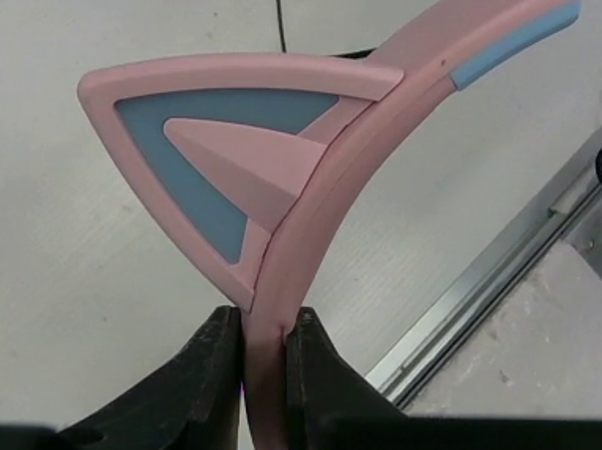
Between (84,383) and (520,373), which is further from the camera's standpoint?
(520,373)

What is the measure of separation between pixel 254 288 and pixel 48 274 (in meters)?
0.338

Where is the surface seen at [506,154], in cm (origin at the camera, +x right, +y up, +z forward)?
(17.1, 5.8, 51.8)

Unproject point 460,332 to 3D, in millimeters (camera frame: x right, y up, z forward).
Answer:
(126, -85, 484)

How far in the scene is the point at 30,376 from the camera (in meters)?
0.403

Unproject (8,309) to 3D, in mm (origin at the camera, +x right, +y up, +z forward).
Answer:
(-196, -57, 405)

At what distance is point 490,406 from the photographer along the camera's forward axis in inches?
18.87

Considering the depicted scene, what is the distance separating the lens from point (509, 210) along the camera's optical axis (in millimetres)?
513

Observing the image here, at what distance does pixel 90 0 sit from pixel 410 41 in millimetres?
400

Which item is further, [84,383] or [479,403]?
[479,403]

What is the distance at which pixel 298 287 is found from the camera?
0.394ft

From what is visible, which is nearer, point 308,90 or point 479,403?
point 308,90

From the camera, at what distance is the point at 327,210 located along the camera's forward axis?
0.367 ft

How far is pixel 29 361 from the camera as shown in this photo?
15.89 inches

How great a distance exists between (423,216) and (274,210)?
15.50 inches

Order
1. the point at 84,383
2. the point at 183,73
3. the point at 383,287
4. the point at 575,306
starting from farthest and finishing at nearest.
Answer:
the point at 575,306 → the point at 383,287 → the point at 84,383 → the point at 183,73

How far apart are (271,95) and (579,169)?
49.8cm

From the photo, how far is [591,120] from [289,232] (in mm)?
511

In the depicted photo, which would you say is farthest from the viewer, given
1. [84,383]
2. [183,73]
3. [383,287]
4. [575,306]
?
[575,306]

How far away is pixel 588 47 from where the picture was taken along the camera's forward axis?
554 mm

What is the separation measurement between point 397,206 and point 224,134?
393 mm

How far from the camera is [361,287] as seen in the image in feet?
1.542

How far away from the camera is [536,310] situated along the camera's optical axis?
498 mm
